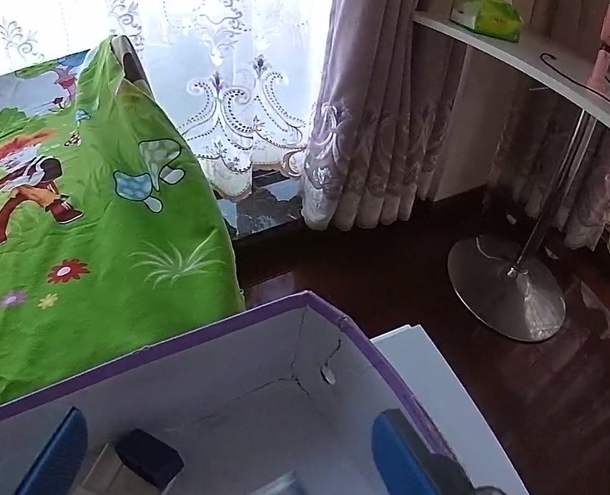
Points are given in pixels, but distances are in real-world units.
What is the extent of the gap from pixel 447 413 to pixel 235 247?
2.843 ft

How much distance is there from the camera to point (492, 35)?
71.3 cm

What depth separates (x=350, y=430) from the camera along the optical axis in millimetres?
304

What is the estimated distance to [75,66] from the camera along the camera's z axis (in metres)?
0.585

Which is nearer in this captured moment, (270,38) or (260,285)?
(270,38)

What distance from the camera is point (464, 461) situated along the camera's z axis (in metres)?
0.317

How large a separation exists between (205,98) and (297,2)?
0.313 m

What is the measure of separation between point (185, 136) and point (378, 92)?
18.32 inches

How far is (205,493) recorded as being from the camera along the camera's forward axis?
27.2 centimetres

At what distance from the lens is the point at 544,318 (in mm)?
1097

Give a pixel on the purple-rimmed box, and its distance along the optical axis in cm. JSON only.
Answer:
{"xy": [126, 364], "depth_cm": 23.6}

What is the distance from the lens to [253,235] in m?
1.147

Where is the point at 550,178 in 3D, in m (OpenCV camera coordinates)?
(0.849, -0.253, 1.244)

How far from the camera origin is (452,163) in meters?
1.256

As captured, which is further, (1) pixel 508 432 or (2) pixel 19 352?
(1) pixel 508 432

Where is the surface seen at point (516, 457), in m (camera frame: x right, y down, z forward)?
(0.522, 0.462, 0.799)

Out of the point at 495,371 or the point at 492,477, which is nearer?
the point at 492,477

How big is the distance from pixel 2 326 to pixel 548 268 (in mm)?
1502
